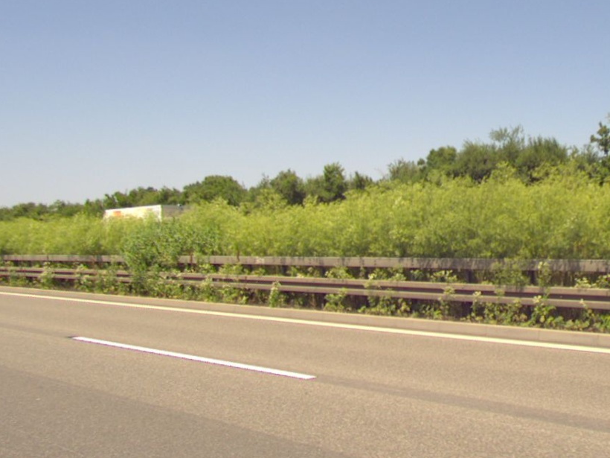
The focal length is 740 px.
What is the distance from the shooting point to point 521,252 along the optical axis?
11.9 m

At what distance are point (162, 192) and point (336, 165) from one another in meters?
25.1

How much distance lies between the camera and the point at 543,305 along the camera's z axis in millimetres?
11195

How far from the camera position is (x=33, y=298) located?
24.8m

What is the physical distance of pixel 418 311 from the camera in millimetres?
13713

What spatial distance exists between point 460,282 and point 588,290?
2.21 meters

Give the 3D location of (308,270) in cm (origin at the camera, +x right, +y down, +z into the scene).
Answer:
(11, 89, 1638)

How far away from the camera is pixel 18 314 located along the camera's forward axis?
18.9m

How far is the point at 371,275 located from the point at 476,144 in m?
31.9

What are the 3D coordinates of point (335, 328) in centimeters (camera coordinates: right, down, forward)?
(59, 176, 1368)

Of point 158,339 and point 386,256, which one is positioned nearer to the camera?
point 158,339

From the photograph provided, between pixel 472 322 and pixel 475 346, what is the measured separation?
7.14ft

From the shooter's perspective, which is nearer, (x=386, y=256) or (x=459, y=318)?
(x=459, y=318)

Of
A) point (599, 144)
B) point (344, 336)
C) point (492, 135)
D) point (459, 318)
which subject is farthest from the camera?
point (492, 135)

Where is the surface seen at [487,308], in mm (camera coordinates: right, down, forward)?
(2993, 1271, 11857)

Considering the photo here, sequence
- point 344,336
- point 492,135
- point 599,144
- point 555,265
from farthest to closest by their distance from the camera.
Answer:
point 492,135 > point 599,144 > point 344,336 > point 555,265

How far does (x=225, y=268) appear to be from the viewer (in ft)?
59.8

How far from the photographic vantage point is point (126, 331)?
14.3 m

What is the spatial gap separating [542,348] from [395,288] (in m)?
3.99

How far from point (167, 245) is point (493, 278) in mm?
9299

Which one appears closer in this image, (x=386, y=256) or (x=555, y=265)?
(x=555, y=265)

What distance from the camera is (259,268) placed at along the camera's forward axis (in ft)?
59.4

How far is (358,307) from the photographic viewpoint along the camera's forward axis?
579 inches
